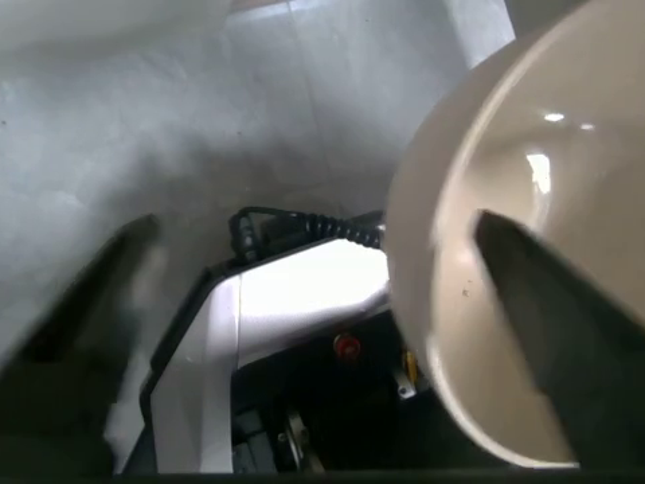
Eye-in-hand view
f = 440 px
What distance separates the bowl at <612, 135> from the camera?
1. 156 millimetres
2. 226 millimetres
1. 156 millimetres
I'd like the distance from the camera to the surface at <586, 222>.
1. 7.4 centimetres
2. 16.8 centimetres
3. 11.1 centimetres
2. 16.8 centimetres
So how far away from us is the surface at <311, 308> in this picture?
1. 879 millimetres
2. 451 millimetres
2. 451 millimetres
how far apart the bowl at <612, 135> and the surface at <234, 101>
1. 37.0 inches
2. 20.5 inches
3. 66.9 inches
2. 20.5 inches
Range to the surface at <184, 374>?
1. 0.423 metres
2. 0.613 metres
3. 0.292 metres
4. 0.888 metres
1. 0.423 metres
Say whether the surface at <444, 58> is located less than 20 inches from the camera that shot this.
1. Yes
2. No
2. No
